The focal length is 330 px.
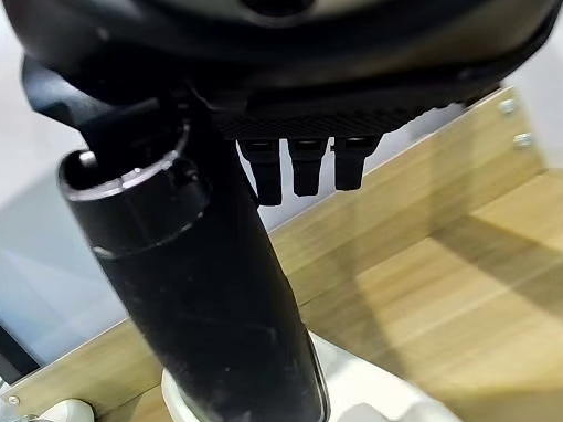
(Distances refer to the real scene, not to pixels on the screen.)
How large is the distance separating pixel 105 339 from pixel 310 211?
0.245 metres

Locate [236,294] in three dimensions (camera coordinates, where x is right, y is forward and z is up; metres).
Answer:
(-0.009, 0.069, -0.018)

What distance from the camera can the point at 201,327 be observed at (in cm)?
6.9

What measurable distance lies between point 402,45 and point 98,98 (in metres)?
0.049

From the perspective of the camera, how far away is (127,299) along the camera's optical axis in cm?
6.5

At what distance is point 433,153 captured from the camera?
0.289 metres

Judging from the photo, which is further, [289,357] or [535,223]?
[535,223]

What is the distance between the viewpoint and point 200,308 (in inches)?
2.63

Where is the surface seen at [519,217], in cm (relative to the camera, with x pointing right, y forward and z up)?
(18.4, 26.9, -0.5)

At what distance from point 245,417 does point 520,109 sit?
311 mm

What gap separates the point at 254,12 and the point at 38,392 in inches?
18.09

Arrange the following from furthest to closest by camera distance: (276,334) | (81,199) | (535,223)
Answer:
1. (535,223)
2. (276,334)
3. (81,199)

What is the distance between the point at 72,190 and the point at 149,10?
3.2 centimetres

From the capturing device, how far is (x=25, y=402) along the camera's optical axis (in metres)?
0.349

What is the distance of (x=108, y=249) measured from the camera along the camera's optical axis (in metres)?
0.059

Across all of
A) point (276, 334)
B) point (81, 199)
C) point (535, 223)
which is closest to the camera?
point (81, 199)

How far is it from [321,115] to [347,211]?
0.241 meters

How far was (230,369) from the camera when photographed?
7.6 centimetres

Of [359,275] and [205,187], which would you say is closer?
[205,187]

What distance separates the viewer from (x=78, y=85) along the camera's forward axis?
2.15 inches

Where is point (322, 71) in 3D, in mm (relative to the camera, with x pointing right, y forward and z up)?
(6, 53, 21)

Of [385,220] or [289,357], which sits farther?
[385,220]

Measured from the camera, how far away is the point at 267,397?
83 mm
